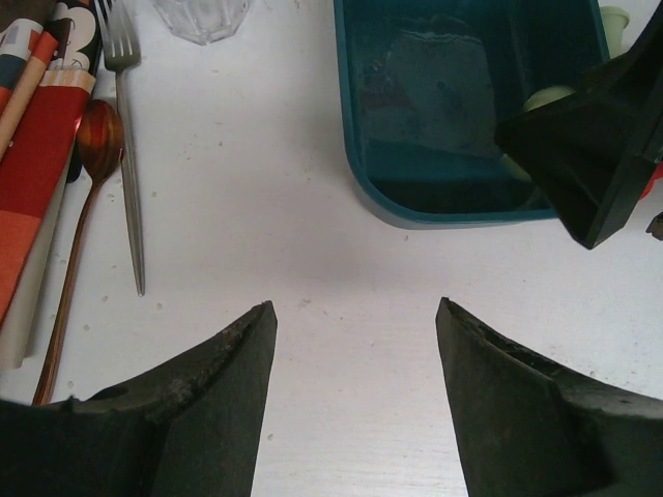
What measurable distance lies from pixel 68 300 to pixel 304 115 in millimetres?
208

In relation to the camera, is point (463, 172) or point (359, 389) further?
point (463, 172)

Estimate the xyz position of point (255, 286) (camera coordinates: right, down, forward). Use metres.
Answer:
(-0.053, 0.025, 0.277)

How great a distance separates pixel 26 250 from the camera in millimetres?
250

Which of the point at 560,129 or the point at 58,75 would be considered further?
the point at 58,75

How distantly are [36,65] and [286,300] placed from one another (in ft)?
0.78

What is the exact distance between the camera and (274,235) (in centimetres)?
28.4

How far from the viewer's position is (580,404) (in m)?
0.06

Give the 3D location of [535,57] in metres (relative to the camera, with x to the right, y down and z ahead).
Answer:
(0.151, -0.144, 0.299)

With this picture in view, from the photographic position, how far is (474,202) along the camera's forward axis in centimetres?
29.1

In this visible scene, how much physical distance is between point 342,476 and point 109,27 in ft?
1.19

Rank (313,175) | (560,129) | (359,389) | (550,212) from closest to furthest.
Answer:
(560,129)
(550,212)
(359,389)
(313,175)

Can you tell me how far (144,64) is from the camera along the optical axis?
12.04 inches

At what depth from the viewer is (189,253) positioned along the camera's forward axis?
0.920ft

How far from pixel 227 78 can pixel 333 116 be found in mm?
86

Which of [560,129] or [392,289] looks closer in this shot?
[560,129]

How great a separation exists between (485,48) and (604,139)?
0.20m

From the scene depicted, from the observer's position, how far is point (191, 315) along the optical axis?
273mm

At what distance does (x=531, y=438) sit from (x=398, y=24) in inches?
12.71

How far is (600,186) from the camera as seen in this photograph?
6.35 inches

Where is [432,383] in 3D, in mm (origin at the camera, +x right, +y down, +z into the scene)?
(67, 89, 270)

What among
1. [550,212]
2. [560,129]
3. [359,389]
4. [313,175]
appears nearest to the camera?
[560,129]

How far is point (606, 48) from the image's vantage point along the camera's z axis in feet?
0.80
